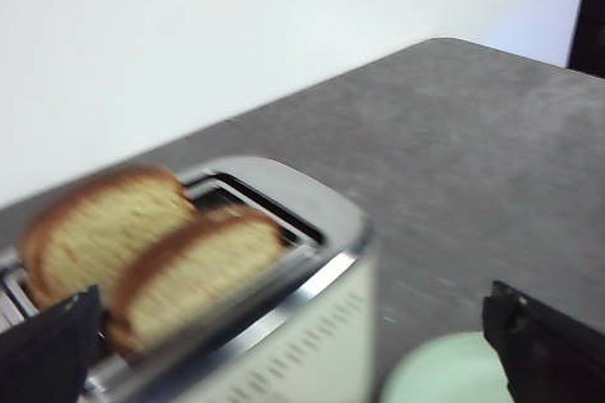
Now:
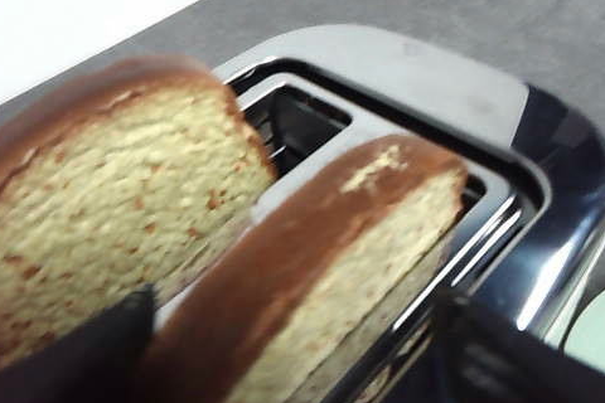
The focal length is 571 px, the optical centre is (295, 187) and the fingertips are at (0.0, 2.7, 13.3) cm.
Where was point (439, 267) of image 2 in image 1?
[269, 275]
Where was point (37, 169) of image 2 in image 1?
[82, 206]
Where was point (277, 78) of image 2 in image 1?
[215, 183]
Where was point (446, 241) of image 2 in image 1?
[275, 264]
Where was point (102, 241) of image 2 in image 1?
[106, 248]
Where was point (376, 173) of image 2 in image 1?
[227, 216]
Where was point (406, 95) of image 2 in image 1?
[276, 195]
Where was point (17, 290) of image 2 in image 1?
[65, 266]
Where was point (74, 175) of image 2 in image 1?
[99, 212]
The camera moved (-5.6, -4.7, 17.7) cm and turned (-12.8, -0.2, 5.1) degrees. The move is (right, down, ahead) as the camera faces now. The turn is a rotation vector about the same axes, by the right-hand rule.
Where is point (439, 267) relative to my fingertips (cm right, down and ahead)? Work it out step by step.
Match in image 1: (269, 275)
Lens distortion: small
Corrected for the turn = (269, 275) rotated by (12.8, 0.2, -5.1) degrees = (273, 149)
Shift in x = 273 - 439 = -166 px
Pixels from centre = 273 - 295 = -22 px
Depth = (focal length × move right - pixels from centre × move ahead) / shift = (571 × (-5.6) - (-22) × 17.7) / (-166) = (-3197.6 - (-389.4)) / (-166) = -2808.2 / (-166) = 16.9 cm
Right of the camera = (x - centre x) × depth / focal length = (439 - 295) × 16.9 / 571 = 4.3 cm
Down from the camera = (y - centre y) × depth / focal length = (267 - 187) × 16.9 / 571 = 2.4 cm
From the fingertips = (right, down, depth) - fingertips = (4.3, 2.4, 16.9) - (0.0, 2.7, 13.3) = (4.3, -0.3, 3.6) cm
Would the fingertips close on that exact spot? no
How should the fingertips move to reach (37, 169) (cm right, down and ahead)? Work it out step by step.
Match in image 1: (82, 206)
Lens distortion: small
Corrected for the turn = (82, 206) rotated by (12.8, 0.2, -5.1) degrees = (78, 97)
Shift in y = 97 - 169 = -72 px
Pixels from centre = 97 - 187 = -90 px
Depth = (focal length × move down - pixels from centre × move ahead) / shift = (571 × (-4.7) - (-90) × 17.7) / (-72) = (-2683.7 - (-1593)) / (-72) = -1090.7 / (-72) = 15.1 cm
Right of the camera = (x - centre x) × depth / focal length = (37 - 295) × 15.1 / 571 = -6.8 cm
Down from the camera = (y - centre y) × depth / focal length = (169 - 187) × 15.1 / 571 = -0.5 cm
From the fingertips = (right, down, depth) - fingertips = (-6.8, -0.5, 15.1) - (0.0, 2.7, 13.3) = (-6.8, -3.2, 1.8) cm
Would the fingertips close on that exact spot? no
